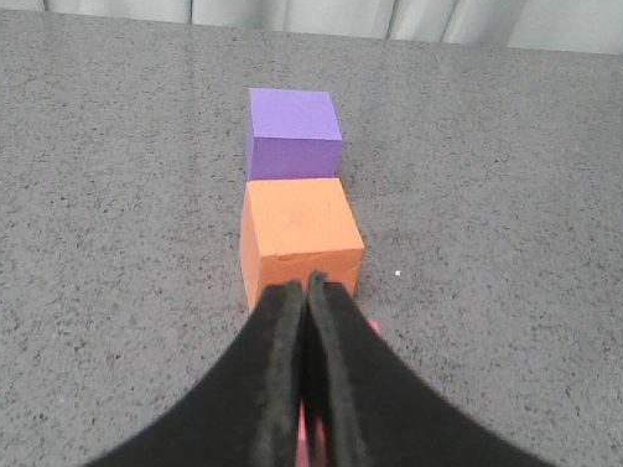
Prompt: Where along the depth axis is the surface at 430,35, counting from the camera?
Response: 25.7 inches

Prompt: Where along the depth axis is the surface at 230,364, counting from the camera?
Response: 3.4 inches

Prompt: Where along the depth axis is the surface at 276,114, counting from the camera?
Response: 16.4 inches

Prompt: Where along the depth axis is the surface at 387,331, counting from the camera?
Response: 14.8 inches

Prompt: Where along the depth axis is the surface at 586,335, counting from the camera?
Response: 15.5 inches

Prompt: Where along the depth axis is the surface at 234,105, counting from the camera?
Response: 20.4 inches

